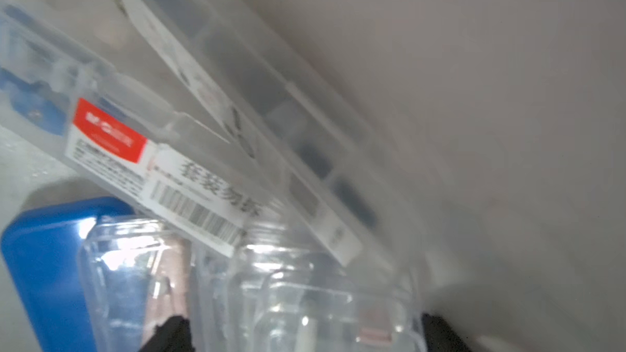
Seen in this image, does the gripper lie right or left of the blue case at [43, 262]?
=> Right.
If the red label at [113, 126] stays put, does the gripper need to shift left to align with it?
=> Yes.
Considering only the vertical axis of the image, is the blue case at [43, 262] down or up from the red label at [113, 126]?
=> Down.
